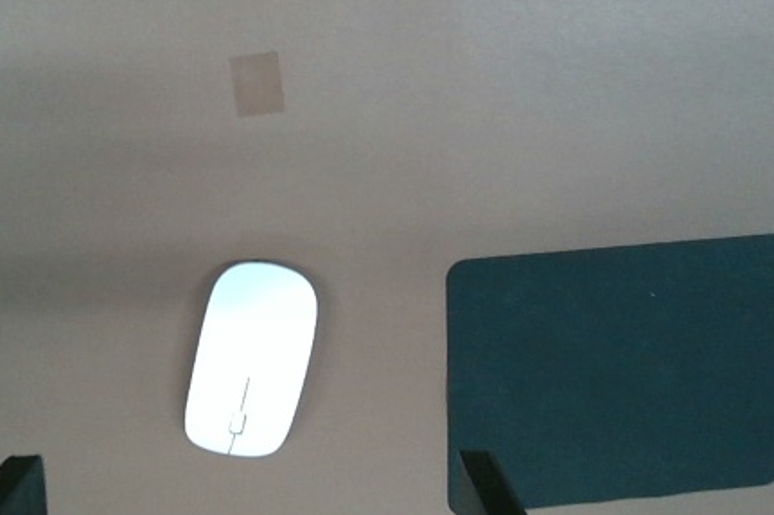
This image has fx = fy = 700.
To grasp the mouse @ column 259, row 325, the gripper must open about 5.9 cm.
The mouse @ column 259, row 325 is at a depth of 36.5 cm.
